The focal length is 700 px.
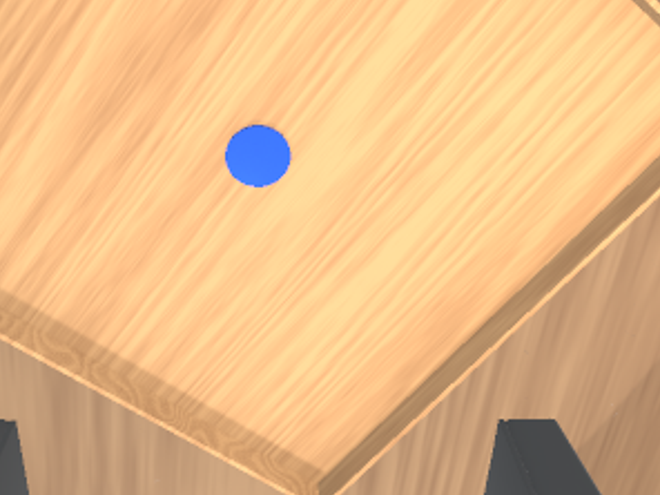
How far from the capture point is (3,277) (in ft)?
0.942

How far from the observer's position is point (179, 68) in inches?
9.91

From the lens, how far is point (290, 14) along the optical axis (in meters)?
0.247

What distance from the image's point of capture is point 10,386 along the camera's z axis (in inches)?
12.52

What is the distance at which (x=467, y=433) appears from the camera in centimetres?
35.7

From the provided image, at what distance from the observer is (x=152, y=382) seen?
0.321 m
